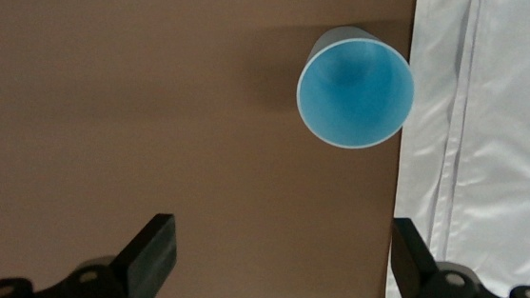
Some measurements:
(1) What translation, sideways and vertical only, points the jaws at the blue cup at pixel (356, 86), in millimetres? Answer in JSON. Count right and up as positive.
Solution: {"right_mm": 52, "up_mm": 57}
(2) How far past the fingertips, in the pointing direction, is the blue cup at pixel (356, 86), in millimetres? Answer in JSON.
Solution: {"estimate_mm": 157}
